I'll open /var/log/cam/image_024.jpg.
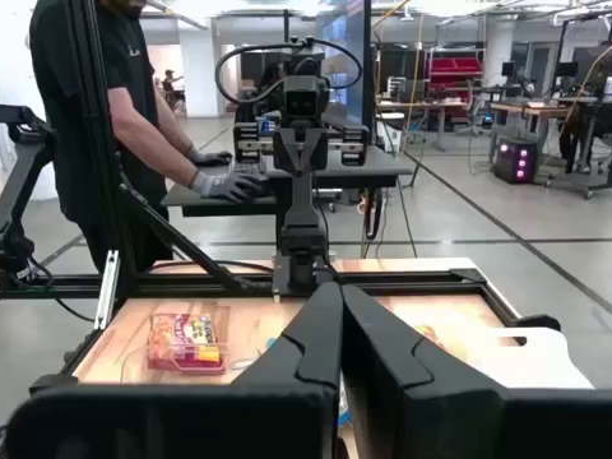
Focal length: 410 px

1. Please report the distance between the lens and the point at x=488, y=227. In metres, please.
Along the camera's viewing axis, the point at x=488, y=227 is 3.57m out.
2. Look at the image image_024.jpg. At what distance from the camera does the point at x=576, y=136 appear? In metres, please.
The distance from the camera to the point at x=576, y=136 is 4.48m.
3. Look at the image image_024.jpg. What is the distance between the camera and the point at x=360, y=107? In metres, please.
The point at x=360, y=107 lies at roughly 1.13m from the camera.
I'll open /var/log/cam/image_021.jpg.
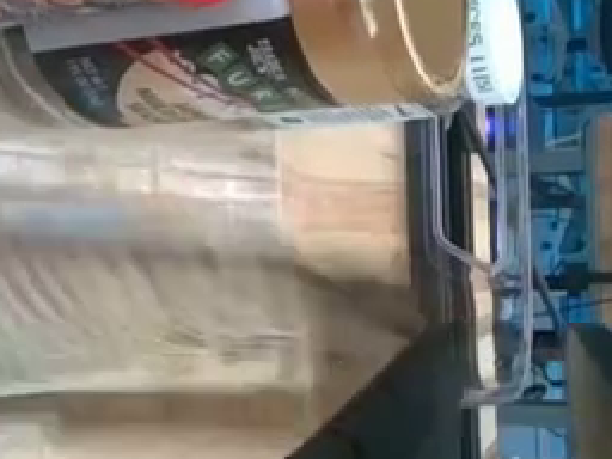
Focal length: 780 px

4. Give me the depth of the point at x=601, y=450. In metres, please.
Measured from the camera, the point at x=601, y=450 is 0.08m away.
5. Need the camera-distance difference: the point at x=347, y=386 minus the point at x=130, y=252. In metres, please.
The range offset of the point at x=347, y=386 beyond the point at x=130, y=252 is 0.13m.
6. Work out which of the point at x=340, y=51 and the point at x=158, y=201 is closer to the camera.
In the comparison between the point at x=340, y=51 and the point at x=158, y=201, the closer to the camera is the point at x=340, y=51.
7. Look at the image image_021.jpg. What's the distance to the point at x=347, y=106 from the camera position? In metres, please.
The picture puts the point at x=347, y=106 at a depth of 0.19m.
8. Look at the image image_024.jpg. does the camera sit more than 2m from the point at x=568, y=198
yes
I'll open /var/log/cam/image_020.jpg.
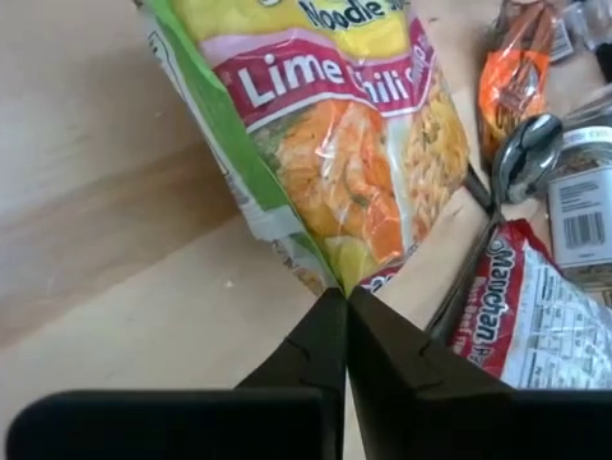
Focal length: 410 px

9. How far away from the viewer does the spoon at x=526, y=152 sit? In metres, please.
The spoon at x=526, y=152 is at a depth of 0.24m.
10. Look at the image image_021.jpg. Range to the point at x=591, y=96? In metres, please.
The depth of the point at x=591, y=96 is 3.97m.
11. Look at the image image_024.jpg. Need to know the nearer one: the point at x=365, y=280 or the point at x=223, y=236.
Looking at the point at x=365, y=280 and the point at x=223, y=236, the camera sits closer to the point at x=365, y=280.
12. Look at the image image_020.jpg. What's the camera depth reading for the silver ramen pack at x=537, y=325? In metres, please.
Along the camera's viewing axis, the silver ramen pack at x=537, y=325 is 0.18m out.
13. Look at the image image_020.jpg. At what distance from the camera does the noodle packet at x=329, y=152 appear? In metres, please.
Looking through the camera, the noodle packet at x=329, y=152 is about 0.10m away.
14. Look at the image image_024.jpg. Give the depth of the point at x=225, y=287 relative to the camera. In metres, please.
The distance from the camera to the point at x=225, y=287 comes out to 0.85m.
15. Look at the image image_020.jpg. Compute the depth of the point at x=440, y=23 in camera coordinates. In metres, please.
The depth at the point at x=440, y=23 is 0.25m.
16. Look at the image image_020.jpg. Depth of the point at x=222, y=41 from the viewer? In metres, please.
The depth at the point at x=222, y=41 is 0.09m.
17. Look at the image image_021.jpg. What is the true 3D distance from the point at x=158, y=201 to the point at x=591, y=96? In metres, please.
distance from the point at x=158, y=201 to the point at x=591, y=96 is roughly 4.09m
